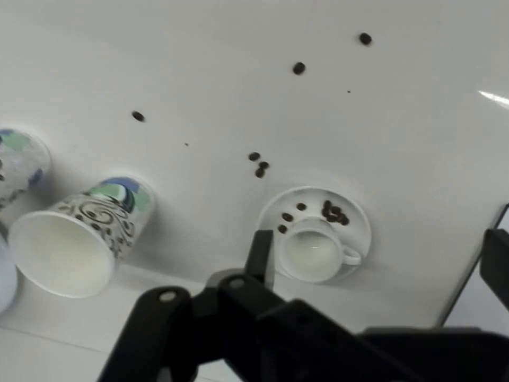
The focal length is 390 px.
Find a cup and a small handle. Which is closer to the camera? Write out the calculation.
Cup: at (69, 239), depth ≈ 34.5 cm
Small handle: at (352, 258), depth ≈ 42.3 cm
Comparison: 34.5 < 42.3
Closer: cup
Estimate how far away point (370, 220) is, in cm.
41.6
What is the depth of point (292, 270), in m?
0.42
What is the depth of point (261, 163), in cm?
39.7
